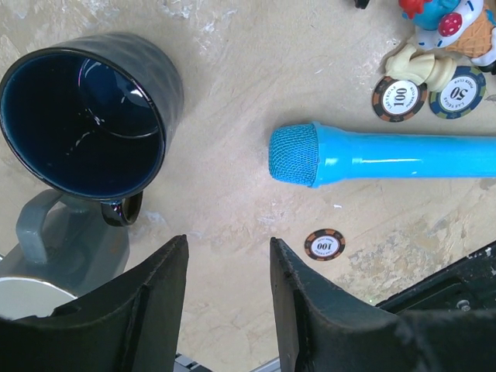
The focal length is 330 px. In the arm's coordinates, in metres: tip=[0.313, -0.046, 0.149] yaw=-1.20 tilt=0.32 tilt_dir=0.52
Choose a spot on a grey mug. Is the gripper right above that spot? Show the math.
Grey mug: pixel (60, 251)
Spot straight below the gripper: (243, 132)
Error right in the image ≈ -0.120 m
Error up in the image ≈ -0.055 m
Image right, in the arm's axes = (cos(yaw), sin(yaw)) = (cos(-1.20), sin(-1.20)) = (0.362, -0.932)
Image up, in the arm's axes = (-sin(yaw), cos(yaw)) = (0.932, 0.362)
Move = error right × image right + error up × image up = -0.120 × (0.362, -0.932) + (-0.055) × (0.932, 0.362) = (-0.095, 0.092) m
Goal = tip + move = (0.313, -0.046) + (-0.095, 0.092) = (0.218, 0.046) m
Distance to move = √((-0.095)² + 0.092²) = 0.132 m
Lined up (within 0.02 m)? 0.132 ≥ 0.02, so no
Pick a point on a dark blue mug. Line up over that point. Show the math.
Dark blue mug: pixel (92, 116)
Spot straight below the gripper: (243, 132)
Error right in the image ≈ -0.115 m
Error up in the image ≈ 0.016 m
Image right, in the arm's axes = (cos(yaw), sin(yaw)) = (cos(-1.20), sin(-1.20)) = (0.362, -0.932)
Image up, in the arm's axes = (-sin(yaw), cos(yaw)) = (0.932, 0.362)
Move = error right × image right + error up × image up = -0.115 × (0.362, -0.932) + 0.016 × (0.932, 0.362) = (-0.027, 0.113) m
Goal = tip + move = (0.313, -0.046) + (-0.027, 0.113) = (0.286, 0.067) m
Distance to move = √((-0.027)² + 0.113²) = 0.116 m
Lined up to begin with (within 0.02 m)? 0.116 ≥ 0.02, so no
